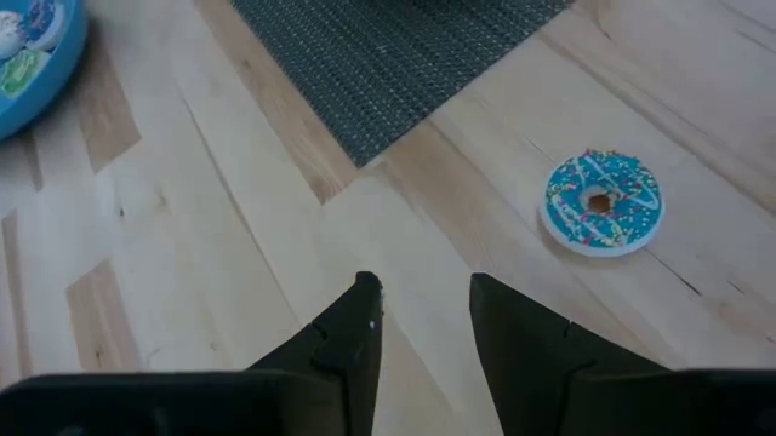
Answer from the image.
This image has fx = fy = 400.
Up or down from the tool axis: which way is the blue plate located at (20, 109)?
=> up
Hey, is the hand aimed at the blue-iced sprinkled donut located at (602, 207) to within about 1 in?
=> no
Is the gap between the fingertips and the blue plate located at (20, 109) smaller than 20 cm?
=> no
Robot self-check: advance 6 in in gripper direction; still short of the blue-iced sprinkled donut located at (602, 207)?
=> no
